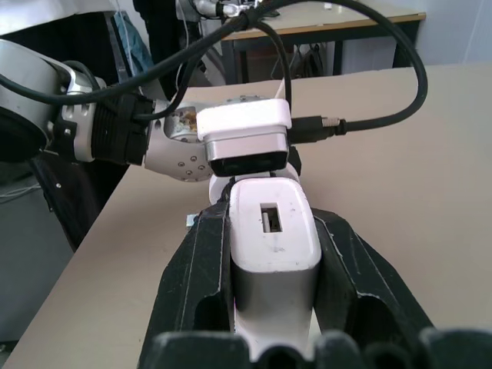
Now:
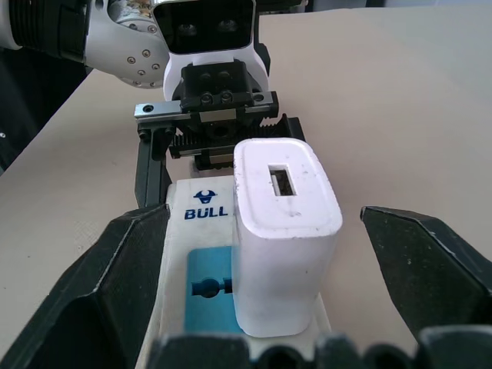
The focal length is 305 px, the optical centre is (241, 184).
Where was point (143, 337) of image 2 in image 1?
on the gripper
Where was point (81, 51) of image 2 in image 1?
[141, 157]
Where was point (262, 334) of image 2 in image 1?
out of view
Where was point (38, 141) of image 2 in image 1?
[98, 224]
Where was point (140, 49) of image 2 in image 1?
[189, 156]
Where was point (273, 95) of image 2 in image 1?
hidden
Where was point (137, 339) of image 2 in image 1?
on the gripper
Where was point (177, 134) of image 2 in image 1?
hidden
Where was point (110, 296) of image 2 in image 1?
on the gripper
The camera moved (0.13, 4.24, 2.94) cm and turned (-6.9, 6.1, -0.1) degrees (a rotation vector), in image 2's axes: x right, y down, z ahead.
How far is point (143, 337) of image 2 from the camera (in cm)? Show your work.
Match in image 1: it moves with the camera, so can't triangulate
Estimated depth ≈ 7.6 cm
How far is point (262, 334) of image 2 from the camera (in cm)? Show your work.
Match in image 1: out of view, so can't triangulate
Estimated depth ≈ 9.5 cm
